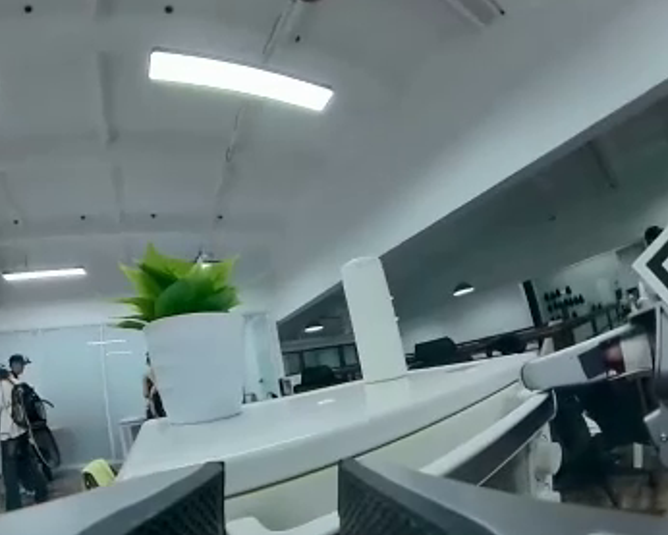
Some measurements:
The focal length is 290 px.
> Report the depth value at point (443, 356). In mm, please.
2162 mm, roughly.
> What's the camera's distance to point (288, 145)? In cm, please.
Roughly 350.0 cm from the viewpoint.
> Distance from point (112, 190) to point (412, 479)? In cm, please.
I get 439.5 cm.
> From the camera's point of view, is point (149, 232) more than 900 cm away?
No
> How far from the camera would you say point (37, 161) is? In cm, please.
Roughly 228.1 cm from the viewpoint.
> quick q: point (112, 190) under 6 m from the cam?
Yes
